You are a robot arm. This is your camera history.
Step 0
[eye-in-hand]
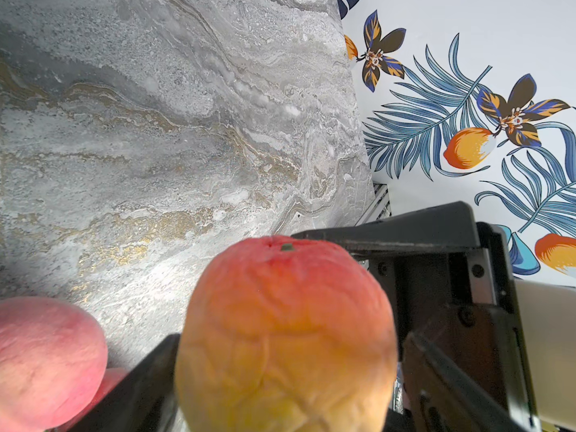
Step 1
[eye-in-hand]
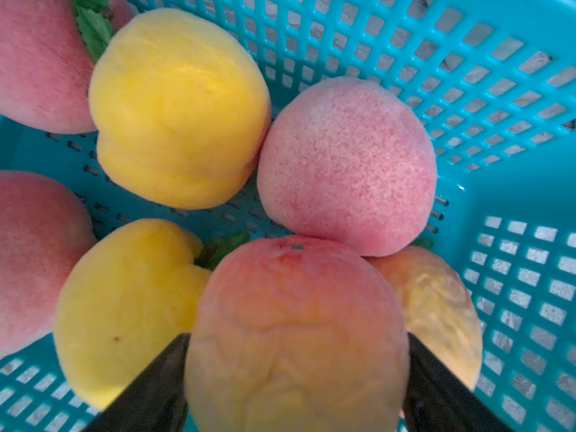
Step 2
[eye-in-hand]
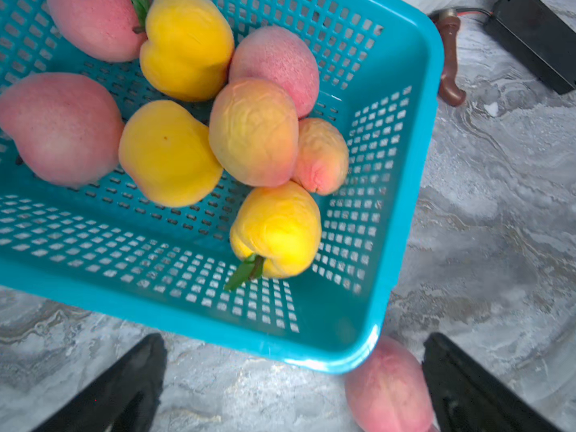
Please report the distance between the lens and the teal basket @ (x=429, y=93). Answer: Roughly 20.1 centimetres from the viewpoint.
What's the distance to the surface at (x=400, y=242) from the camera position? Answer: I'd say 19.3 centimetres.
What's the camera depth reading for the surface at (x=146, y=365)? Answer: Roughly 8.8 centimetres.
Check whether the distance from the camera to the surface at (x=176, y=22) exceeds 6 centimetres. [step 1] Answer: Yes
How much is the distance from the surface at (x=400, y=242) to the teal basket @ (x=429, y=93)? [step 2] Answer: ~11.1 centimetres
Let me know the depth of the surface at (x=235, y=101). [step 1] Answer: I'd estimate 10.1 centimetres.
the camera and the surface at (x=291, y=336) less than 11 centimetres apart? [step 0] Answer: Yes
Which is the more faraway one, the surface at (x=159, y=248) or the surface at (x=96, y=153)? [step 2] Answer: the surface at (x=159, y=248)
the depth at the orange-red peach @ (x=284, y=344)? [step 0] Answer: Looks like 6.8 centimetres.
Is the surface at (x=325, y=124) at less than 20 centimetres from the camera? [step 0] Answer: No
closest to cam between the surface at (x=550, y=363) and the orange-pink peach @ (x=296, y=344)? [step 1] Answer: the orange-pink peach @ (x=296, y=344)
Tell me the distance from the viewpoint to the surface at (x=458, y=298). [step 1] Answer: About 11.8 centimetres from the camera.
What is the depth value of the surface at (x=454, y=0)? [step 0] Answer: The camera is 41.2 centimetres from the surface at (x=454, y=0).
